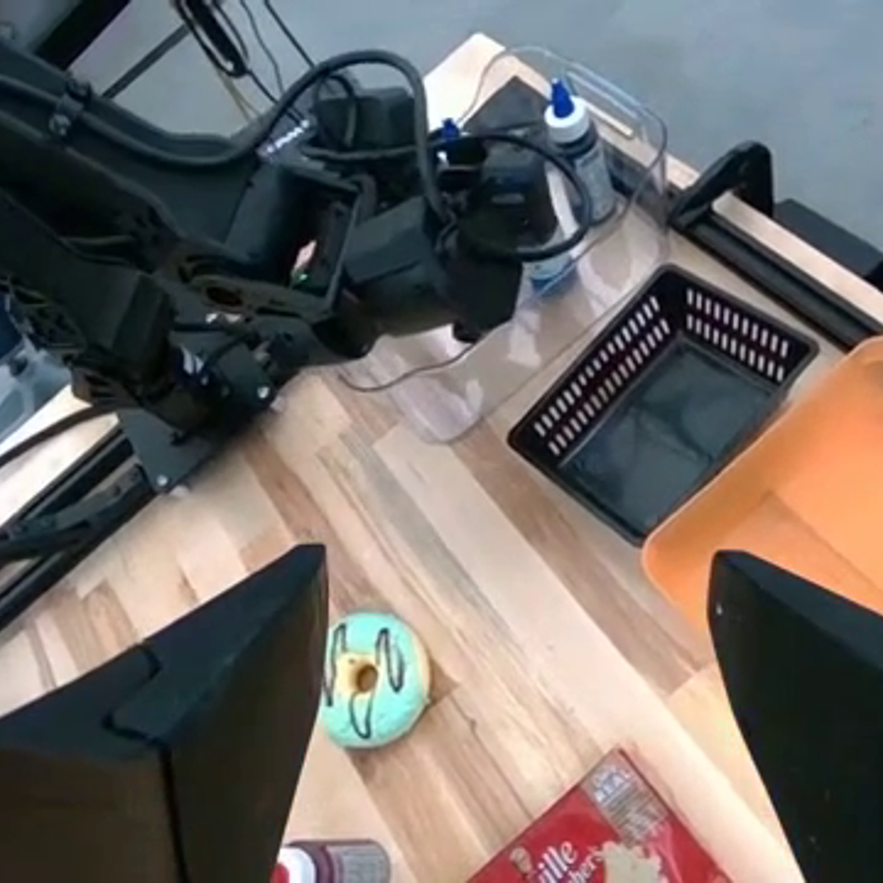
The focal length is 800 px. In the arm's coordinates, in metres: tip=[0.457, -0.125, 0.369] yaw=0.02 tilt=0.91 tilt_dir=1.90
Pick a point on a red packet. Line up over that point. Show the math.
Red packet: pixel (607, 837)
Going straight down, the gripper lands at: (734, 796)
Gap right in the image ≈ -0.066 m
Gap up in the image ≈ -0.019 m
Image right, in the arm's axes = (cos(yaw), sin(yaw)) = (cos(0.02), sin(0.02)) = (1.000, 0.020)
Image up, in the arm's axes = (-sin(yaw), cos(yaw)) = (-0.020, 1.000)
Move = gap right · image right + gap up · image up = -0.066 · (1.000, 0.020) + (-0.019) · (-0.020, 1.000) = (-0.066, -0.020) m
Target = tip + move = (0.457, -0.125) + (-0.066, -0.020) = (0.391, -0.145) m
Length of the move = √((-0.066)² + (-0.020)²) = 0.069 m
Lined up already (within 0.02 m)? 0.069 ≥ 0.02, so no
